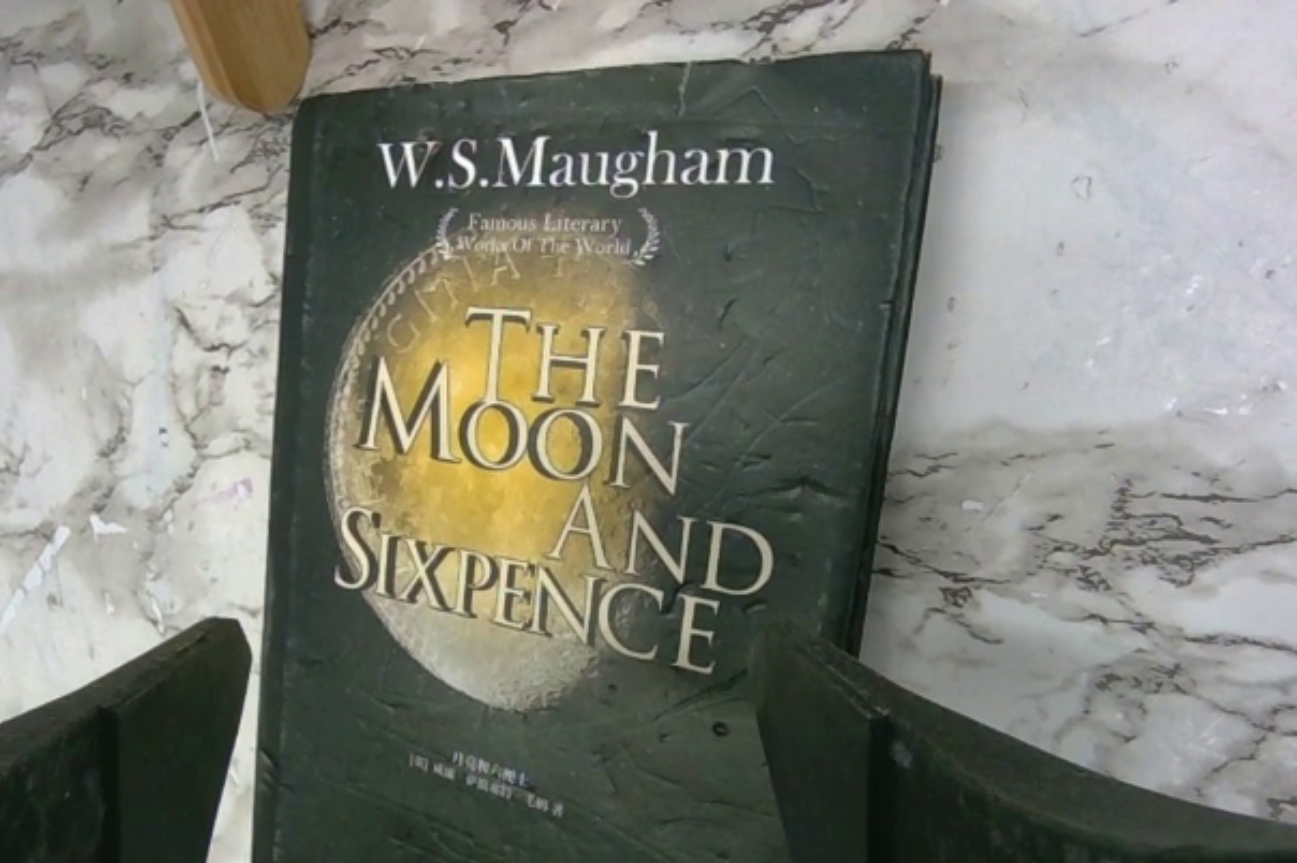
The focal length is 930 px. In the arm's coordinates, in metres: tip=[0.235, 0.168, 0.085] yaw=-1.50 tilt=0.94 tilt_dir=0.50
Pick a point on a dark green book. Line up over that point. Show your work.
Dark green book: pixel (600, 284)
Spot straight below the gripper: (631, 595)
Error right in the image ≈ -0.005 m
Error up in the image ≈ 0.066 m
Image right, in the arm's axes = (cos(yaw), sin(yaw)) = (cos(-1.50), sin(-1.50)) = (0.071, -0.997)
Image up, in the arm's axes = (-sin(yaw), cos(yaw)) = (0.997, 0.071)
Move = error right × image right + error up × image up = -0.005 × (0.071, -0.997) + 0.066 × (0.997, 0.071) = (0.065, 0.010) m
Target = tip + move = (0.235, 0.168) + (0.065, 0.010) = (0.300, 0.178) m
Distance to move = √(0.065² + 0.010²) = 0.066 m
Lined up to begin with (within 0.02 m)? 0.066 ≥ 0.02, so no
